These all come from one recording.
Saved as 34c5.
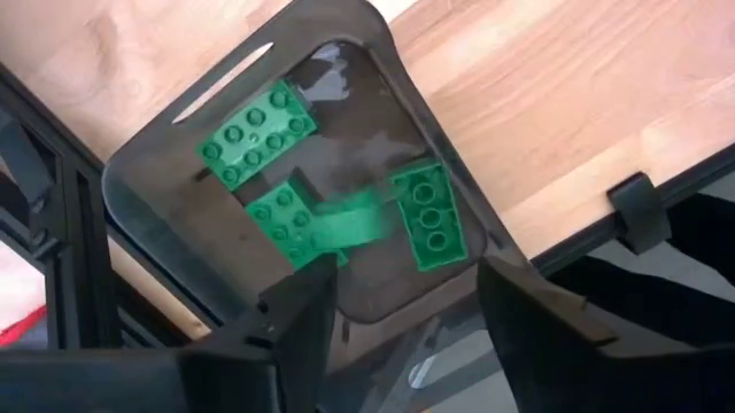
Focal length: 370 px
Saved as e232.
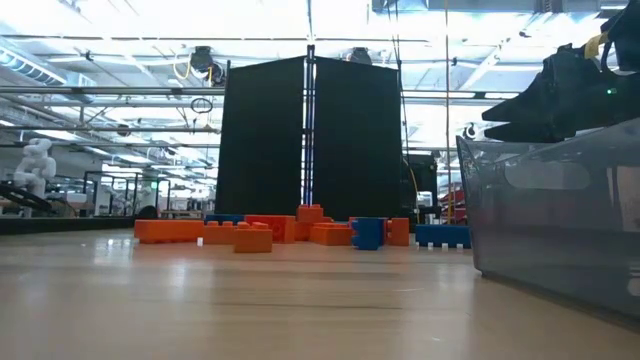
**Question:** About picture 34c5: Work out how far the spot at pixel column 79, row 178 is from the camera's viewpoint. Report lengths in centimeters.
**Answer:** around 22 centimetres

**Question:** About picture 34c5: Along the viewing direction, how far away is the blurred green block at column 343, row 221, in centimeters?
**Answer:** around 21 centimetres

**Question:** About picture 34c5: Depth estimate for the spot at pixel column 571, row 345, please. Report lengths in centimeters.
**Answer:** around 6 centimetres

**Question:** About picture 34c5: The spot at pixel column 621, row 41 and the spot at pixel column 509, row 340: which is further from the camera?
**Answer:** the spot at pixel column 621, row 41

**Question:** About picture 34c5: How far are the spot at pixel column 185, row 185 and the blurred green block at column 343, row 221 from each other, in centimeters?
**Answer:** around 11 centimetres

